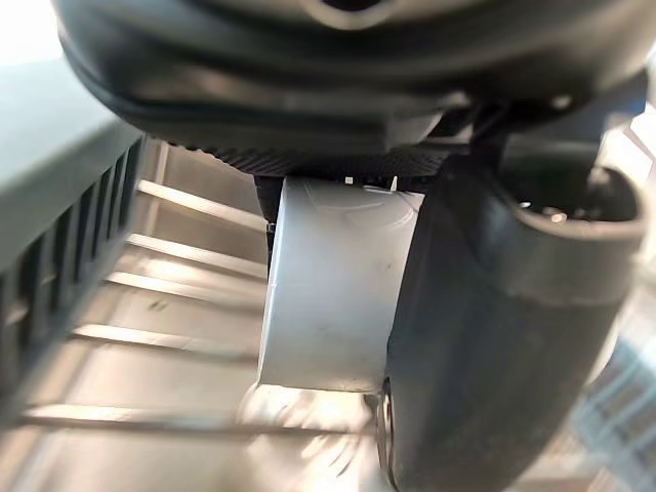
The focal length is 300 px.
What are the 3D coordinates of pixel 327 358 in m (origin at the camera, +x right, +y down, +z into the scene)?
(-0.004, 0.025, 0.079)

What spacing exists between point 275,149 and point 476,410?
0.061 m

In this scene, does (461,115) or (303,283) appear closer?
(461,115)

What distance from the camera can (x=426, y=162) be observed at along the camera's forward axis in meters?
0.065

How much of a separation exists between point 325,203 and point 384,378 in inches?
1.92

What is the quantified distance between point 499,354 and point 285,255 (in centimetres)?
5.2

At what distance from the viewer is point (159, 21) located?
4.0 cm

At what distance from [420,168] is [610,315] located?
0.143 ft

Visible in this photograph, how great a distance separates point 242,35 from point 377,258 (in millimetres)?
54

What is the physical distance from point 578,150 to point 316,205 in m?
0.056

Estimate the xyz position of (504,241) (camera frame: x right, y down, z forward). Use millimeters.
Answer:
(22, -3, 42)

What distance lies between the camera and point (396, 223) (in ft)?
0.273

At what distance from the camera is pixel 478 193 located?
0.148 ft

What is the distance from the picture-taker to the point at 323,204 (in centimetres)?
8.3

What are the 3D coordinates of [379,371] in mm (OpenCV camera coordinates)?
(10, 29, 80)

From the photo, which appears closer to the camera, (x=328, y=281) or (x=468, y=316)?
(x=468, y=316)

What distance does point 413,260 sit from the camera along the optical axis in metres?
0.060

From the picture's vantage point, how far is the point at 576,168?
0.045m

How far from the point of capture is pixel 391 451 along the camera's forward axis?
74mm

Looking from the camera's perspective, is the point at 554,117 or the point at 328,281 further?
the point at 328,281

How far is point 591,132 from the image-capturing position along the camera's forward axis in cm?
4.4
